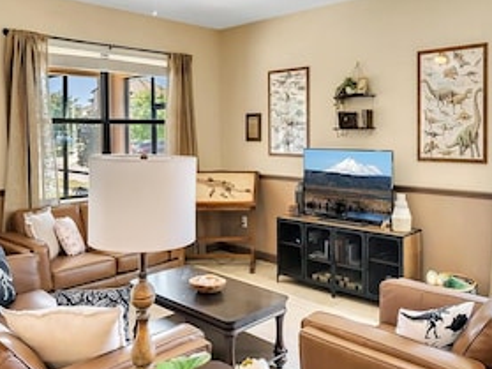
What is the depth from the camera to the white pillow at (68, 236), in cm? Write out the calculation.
Edges: (61, 216), (76, 255)
True size across the view ≈ 36.0 cm
Apparent size = √((76 - 61)² + (255 - 216)²) = 42 px
Focal length ≈ 470 px
Distance = focal length × true size / apparent size = 470 × 36.0 / 42 = 402.9 cm
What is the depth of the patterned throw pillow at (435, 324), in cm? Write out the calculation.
Edges: (395, 328), (469, 319)
True size across the view ≈ 31.6 cm
Apparent size = √((469 - 395)² + (328 - 319)²) = 75 px
Distance = focal length × true size / apparent size = 470 × 31.6 / 75 = 198.0 cm
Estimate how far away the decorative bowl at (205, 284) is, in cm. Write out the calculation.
Edges: (188, 282), (226, 282)
True size across the view ≈ 25.8 cm
Apparent size = 226 - 188 = 38 px
Distance = focal length × true size / apparent size = 470 × 25.8 / 38 = 319.1 cm
